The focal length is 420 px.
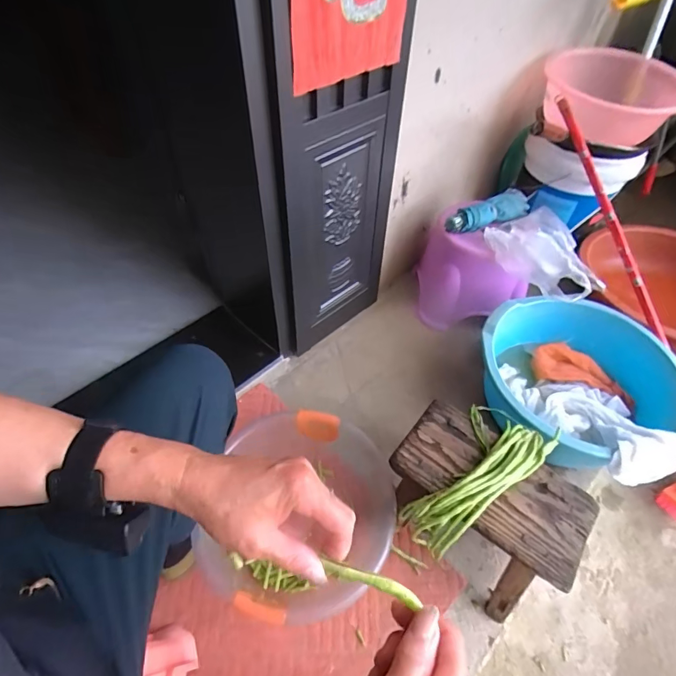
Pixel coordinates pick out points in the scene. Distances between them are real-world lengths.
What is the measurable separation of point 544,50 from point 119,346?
3.169ft

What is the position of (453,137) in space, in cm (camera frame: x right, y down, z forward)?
(21.2, -36.8, 76.9)

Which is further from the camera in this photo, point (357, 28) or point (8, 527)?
point (357, 28)

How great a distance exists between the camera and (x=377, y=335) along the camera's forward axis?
0.943 metres

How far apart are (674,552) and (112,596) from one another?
908 mm

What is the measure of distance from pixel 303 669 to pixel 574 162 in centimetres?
98.1

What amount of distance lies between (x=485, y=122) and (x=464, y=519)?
0.709 metres

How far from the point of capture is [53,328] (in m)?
0.824

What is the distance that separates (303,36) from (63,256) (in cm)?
71.0

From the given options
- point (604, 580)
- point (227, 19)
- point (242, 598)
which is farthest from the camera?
point (604, 580)

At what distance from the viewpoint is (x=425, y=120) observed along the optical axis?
27.03 inches

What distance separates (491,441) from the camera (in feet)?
2.079

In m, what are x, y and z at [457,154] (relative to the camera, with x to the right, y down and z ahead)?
(0.232, -0.357, 0.815)

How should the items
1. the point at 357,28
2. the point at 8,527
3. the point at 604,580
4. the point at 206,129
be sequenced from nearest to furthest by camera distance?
the point at 8,527, the point at 357,28, the point at 206,129, the point at 604,580

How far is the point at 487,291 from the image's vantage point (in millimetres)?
873

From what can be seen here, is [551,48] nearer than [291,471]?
No

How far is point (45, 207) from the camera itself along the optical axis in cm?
83.8

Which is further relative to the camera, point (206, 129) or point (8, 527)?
point (206, 129)

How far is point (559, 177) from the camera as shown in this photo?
0.819 meters

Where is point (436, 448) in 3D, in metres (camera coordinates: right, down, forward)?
(0.148, 0.166, 0.632)

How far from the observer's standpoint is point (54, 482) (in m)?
0.269

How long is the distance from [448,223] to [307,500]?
2.159 feet

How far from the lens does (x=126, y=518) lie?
304mm
